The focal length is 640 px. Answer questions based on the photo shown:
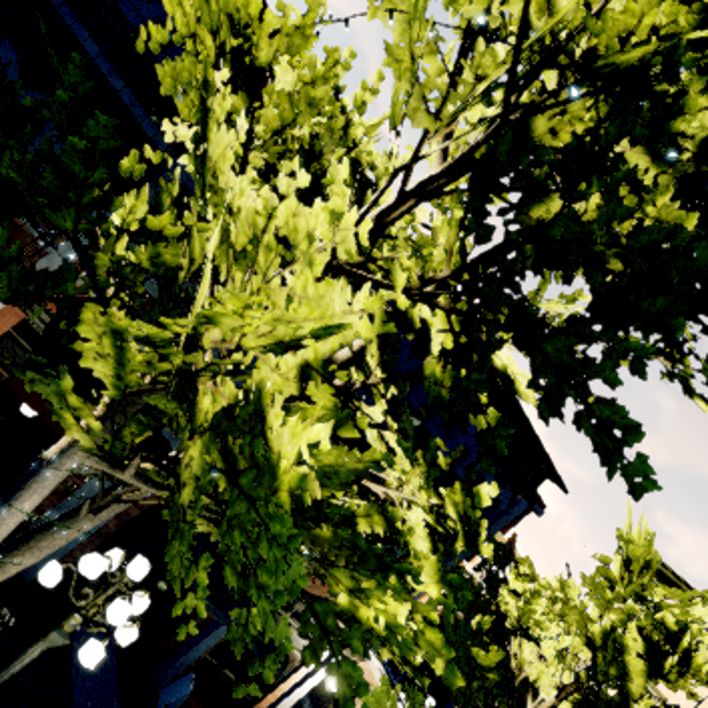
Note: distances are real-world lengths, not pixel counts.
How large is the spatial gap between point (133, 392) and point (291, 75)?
4.28 metres

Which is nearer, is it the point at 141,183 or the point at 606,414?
the point at 606,414

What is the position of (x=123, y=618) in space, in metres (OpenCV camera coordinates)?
(-2.40, 2.65, 6.99)

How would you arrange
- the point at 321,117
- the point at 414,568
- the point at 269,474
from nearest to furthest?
the point at 269,474, the point at 414,568, the point at 321,117

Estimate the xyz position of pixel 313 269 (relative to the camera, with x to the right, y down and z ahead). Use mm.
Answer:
(-299, -638, 4596)

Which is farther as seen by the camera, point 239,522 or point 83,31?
point 83,31

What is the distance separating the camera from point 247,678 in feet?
51.8

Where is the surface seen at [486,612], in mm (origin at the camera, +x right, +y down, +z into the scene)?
(2806, 5406, 14987)

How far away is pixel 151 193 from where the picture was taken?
10.6 meters

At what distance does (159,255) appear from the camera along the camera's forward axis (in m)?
5.03

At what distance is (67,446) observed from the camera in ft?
23.0

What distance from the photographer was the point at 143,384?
6.13 metres

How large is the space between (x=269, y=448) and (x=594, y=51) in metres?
3.88

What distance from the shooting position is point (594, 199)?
5937 millimetres

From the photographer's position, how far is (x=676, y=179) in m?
7.04

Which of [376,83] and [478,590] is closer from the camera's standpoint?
[376,83]

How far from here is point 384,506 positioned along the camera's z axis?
23.0 ft

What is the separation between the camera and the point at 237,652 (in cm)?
651

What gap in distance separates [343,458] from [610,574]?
9463 millimetres

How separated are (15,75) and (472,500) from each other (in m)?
9.53

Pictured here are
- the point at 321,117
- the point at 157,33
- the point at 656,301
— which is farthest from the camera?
the point at 321,117

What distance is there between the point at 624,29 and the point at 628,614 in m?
10.8

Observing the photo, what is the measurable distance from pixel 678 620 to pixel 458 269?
9.82 metres
